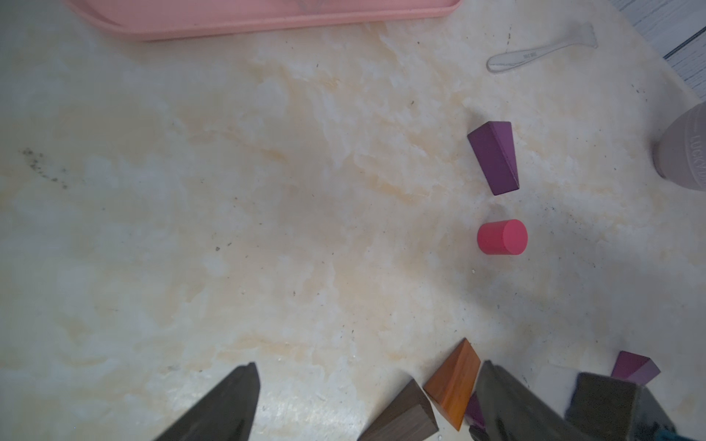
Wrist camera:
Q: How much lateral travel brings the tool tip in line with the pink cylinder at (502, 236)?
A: 4.8 in right
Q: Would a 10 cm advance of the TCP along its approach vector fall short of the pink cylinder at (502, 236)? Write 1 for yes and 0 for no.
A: 1
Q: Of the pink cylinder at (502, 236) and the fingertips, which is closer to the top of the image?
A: the pink cylinder at (502, 236)
